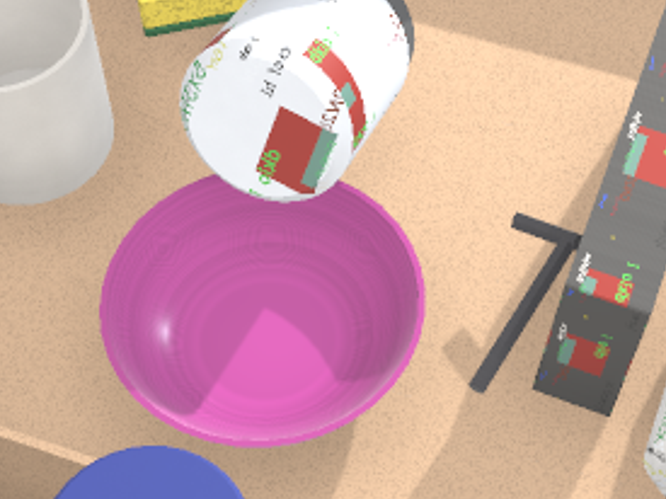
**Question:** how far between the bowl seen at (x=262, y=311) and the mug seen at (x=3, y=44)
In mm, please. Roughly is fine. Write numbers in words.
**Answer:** One hundred ninety-one millimetres

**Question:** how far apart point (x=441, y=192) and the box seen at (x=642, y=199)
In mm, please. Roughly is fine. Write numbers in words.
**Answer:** One hundred forty-two millimetres

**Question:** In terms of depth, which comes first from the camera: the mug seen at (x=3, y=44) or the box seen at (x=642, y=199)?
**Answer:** The box

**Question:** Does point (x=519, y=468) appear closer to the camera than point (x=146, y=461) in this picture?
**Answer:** No

